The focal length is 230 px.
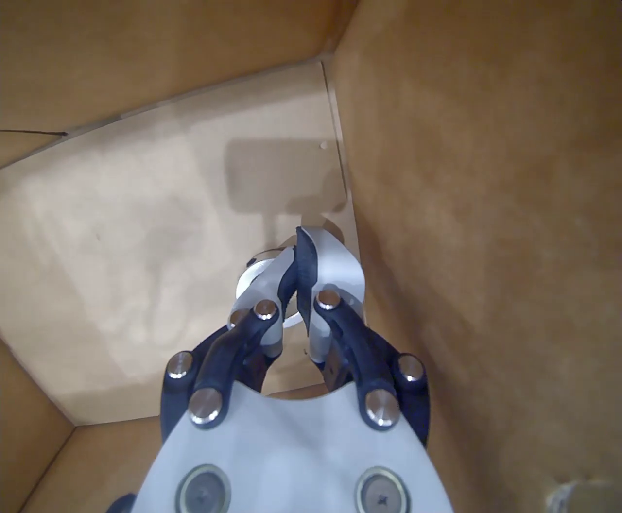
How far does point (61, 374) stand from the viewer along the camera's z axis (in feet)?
0.581

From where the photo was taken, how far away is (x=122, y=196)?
0.436ft

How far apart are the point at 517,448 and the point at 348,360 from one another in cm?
4.4

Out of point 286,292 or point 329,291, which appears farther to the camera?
point 286,292

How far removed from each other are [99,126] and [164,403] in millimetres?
142

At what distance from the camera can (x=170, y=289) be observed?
0.154 m

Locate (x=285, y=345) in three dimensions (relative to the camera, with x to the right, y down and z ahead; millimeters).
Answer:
(-12, 76, 175)

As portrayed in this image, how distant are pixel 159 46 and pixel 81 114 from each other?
0.067 metres

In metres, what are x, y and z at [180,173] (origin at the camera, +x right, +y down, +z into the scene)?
(-0.069, -0.041, 0.131)

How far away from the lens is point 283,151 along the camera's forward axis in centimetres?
13.0

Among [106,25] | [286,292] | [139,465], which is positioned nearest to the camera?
[106,25]

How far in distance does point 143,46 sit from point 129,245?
0.114 metres

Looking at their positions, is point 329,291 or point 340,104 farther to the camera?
point 340,104

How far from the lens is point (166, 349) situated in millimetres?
170

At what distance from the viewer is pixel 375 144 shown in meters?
0.089

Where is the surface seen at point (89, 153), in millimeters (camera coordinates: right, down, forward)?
(-118, -52, 124)

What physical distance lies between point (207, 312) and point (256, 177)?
0.098 meters

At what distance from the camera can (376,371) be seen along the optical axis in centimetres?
6.3

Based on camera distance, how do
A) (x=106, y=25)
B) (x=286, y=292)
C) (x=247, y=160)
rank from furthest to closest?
(x=247, y=160)
(x=286, y=292)
(x=106, y=25)

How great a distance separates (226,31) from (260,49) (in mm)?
22

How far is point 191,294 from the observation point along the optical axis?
15.6cm

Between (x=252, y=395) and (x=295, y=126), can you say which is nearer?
(x=252, y=395)

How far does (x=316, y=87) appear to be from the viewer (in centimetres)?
12.0
